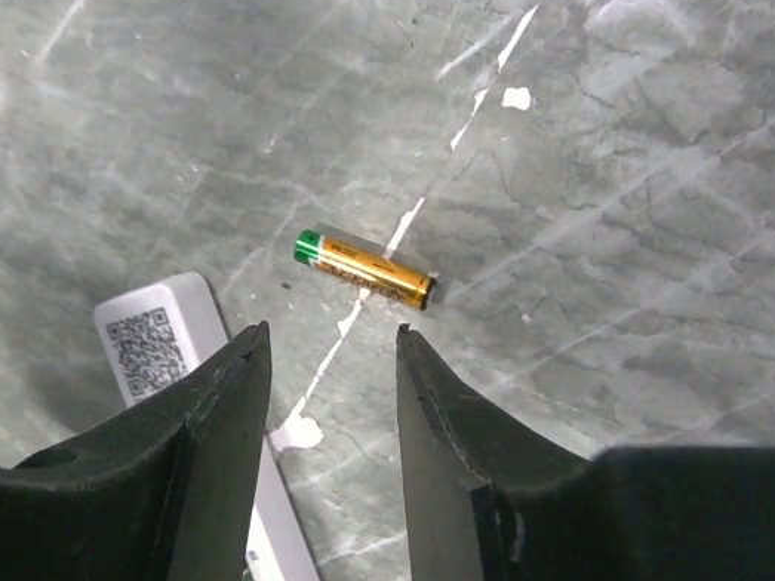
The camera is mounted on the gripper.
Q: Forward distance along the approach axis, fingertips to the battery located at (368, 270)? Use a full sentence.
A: The approach-axis offset between the TCP and the battery located at (368, 270) is 1.4 inches.
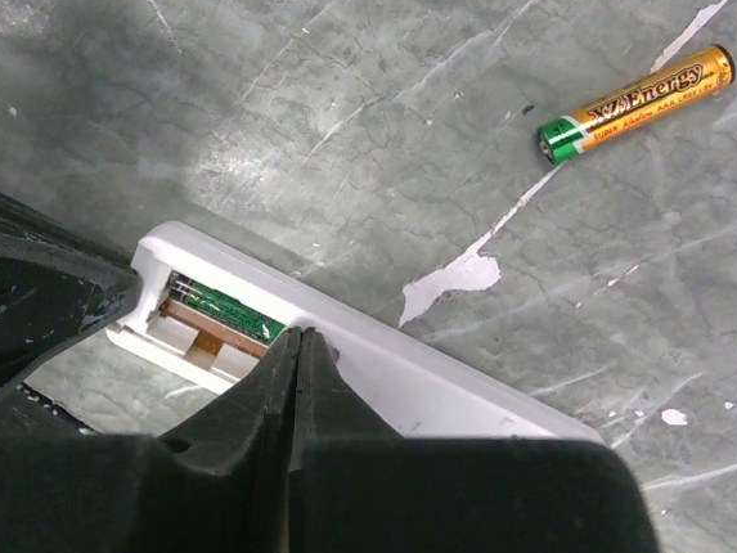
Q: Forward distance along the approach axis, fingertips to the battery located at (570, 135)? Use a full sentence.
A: The approach-axis offset between the TCP and the battery located at (570, 135) is 1.1 inches.
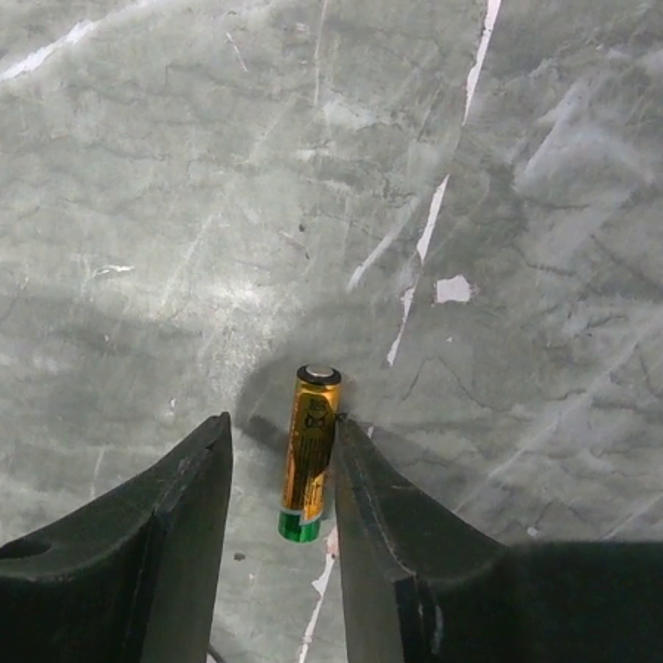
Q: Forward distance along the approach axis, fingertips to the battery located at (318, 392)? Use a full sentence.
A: The approach-axis offset between the TCP and the battery located at (318, 392) is 0.2 inches.
